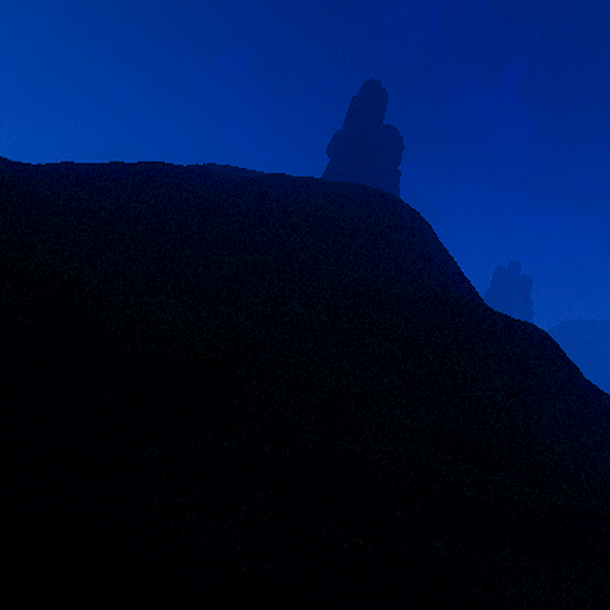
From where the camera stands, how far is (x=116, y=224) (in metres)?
28.2

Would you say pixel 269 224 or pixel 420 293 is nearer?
pixel 420 293

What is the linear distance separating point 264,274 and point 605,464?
65.0 ft

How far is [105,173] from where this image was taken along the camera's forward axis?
3685cm

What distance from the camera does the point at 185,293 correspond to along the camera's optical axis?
23.8m

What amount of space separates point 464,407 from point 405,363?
3.32 meters

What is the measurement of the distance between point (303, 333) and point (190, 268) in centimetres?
747

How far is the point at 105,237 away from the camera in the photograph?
86.9 feet

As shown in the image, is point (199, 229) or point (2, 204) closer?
point (2, 204)

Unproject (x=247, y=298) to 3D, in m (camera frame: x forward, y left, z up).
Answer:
(25.77, 2.53, 0.31)

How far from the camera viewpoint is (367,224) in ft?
135

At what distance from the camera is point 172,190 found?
3724 centimetres

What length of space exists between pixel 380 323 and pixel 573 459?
12051 mm

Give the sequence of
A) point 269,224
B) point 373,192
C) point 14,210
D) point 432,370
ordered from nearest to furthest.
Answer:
point 432,370 → point 14,210 → point 269,224 → point 373,192

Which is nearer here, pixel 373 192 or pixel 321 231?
pixel 321 231

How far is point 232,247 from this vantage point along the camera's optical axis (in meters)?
30.2

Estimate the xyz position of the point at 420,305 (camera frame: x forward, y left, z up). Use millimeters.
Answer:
(27635, -6116, -4)

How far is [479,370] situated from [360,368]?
21.0 feet

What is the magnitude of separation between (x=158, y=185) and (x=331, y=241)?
11.8 meters

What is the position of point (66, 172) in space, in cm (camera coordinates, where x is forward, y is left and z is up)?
(3682, 1473, 839)

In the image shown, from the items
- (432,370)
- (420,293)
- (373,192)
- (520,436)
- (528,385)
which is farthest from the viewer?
(373,192)

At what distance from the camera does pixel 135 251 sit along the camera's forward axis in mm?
26688

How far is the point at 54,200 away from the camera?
27497mm
